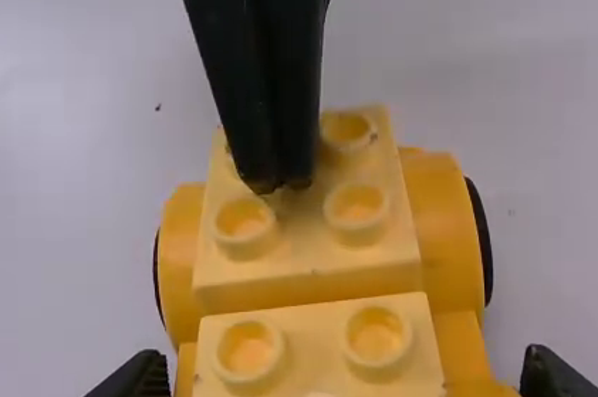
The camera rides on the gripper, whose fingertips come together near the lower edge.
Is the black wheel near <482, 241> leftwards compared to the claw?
no
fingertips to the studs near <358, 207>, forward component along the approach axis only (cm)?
0.6 centimeters
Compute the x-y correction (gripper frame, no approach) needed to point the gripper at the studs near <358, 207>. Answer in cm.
0.2 centimeters right, then 3.0 centimeters up
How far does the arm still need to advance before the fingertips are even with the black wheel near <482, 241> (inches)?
0.7 inches
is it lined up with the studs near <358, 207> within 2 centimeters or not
no
